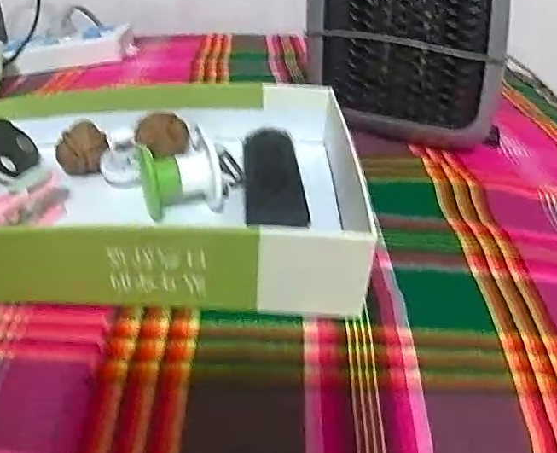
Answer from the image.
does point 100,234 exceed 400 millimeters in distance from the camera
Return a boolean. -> false
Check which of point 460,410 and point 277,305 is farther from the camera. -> point 277,305
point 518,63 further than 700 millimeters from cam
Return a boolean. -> false
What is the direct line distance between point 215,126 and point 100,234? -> approx. 147 millimeters
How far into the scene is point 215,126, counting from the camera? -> approx. 295 millimeters
